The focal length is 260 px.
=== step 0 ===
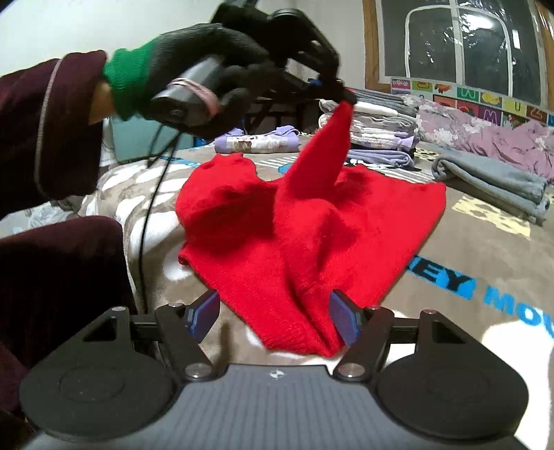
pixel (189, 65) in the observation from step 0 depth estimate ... 16.7 centimeters
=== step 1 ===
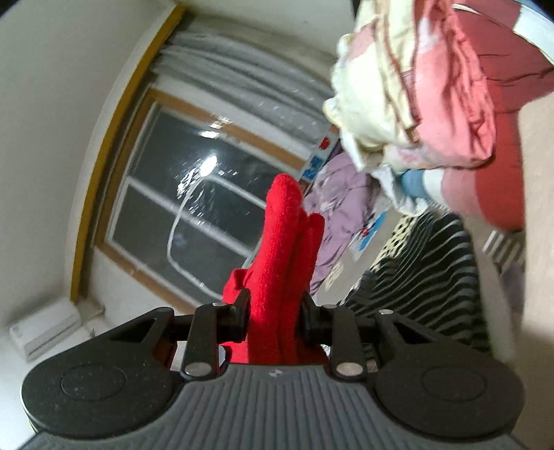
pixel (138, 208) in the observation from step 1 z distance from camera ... 192.5 centimeters
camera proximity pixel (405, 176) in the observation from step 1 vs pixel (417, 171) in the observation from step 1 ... pixel (417, 171) in the observation from step 1
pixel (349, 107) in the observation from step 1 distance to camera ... 42.1 centimeters
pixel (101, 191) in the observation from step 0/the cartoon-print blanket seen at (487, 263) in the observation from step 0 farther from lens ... pixel (101, 191) in the observation from step 0
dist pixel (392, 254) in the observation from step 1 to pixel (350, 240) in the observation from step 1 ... 54.1 centimeters
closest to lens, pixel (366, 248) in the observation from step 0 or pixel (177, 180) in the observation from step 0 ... pixel (366, 248) in the observation from step 0
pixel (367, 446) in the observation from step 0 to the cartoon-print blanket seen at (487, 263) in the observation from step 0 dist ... 25.3 centimeters
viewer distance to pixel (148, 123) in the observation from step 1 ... 176.5 centimeters
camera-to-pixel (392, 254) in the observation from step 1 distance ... 66.1 centimeters
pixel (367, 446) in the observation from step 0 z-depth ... 3.1 centimeters
